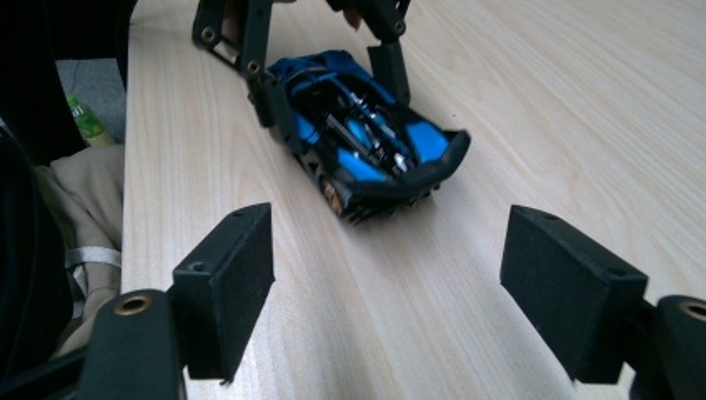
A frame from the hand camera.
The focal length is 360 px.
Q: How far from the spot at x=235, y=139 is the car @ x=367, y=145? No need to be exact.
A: 10 cm
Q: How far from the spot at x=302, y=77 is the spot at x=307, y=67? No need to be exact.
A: 1 cm
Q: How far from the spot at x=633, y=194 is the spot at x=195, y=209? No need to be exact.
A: 24 cm
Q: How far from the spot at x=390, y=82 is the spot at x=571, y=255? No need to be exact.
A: 15 cm
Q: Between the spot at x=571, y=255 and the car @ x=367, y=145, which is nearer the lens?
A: The spot at x=571, y=255
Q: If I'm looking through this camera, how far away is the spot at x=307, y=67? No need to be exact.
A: 21 cm
